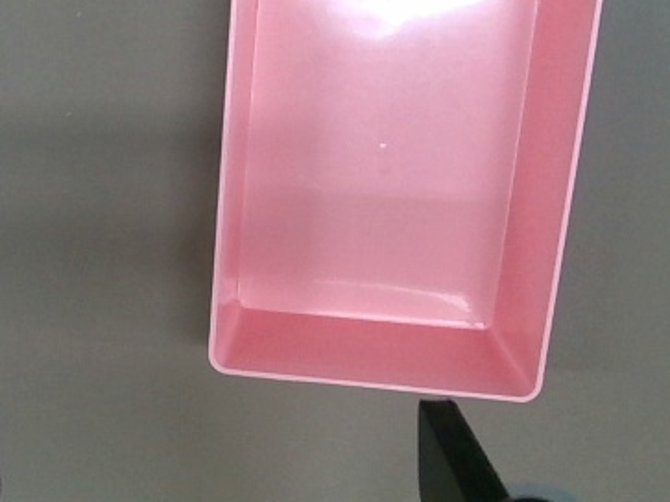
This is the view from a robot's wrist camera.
1. gripper has to go left to reach the pink bin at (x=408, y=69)?
A) No B) Yes
A
2. How far forward along the tool axis does the pink bin sit relative to the gripper's fingertips?
A) 42.1 centimetres B) 28.9 centimetres
A
